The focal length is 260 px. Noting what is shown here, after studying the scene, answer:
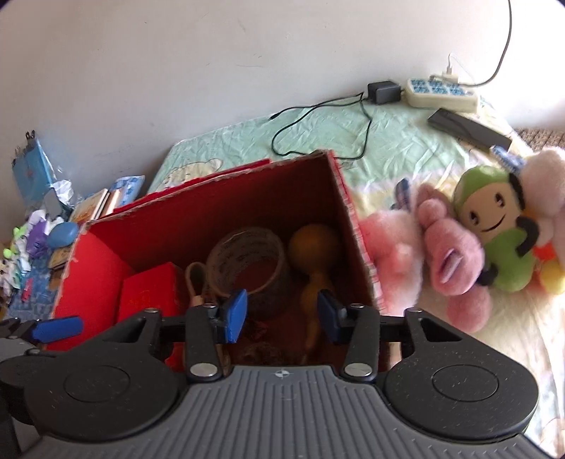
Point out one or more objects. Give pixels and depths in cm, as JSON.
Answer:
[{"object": "yellow wooden gourd", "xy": [313, 261], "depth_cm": 22.4}, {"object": "tape roll", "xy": [247, 261], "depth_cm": 28.0}]

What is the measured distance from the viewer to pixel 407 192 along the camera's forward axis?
22.5cm

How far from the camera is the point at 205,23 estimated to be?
36.1cm

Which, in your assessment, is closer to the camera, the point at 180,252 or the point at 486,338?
the point at 486,338

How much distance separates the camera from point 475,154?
0.30 metres

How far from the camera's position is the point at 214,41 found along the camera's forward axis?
0.39 meters

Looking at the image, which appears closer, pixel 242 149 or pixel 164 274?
pixel 164 274

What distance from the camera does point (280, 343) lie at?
216 mm

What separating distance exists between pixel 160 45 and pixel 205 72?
0.12m

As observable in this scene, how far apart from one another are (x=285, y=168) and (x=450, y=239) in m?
0.13

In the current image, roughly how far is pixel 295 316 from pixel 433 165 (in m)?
0.27

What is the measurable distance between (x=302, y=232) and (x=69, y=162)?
0.70 meters

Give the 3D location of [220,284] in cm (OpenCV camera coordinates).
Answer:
(-6.0, 5.4, 24.3)

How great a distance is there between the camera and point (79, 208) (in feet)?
1.56

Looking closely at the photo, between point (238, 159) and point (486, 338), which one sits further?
point (238, 159)

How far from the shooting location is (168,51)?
39.2cm

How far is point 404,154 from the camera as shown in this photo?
0.34m

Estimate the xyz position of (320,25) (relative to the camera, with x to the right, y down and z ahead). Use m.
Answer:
(0.067, -0.373, 0.378)
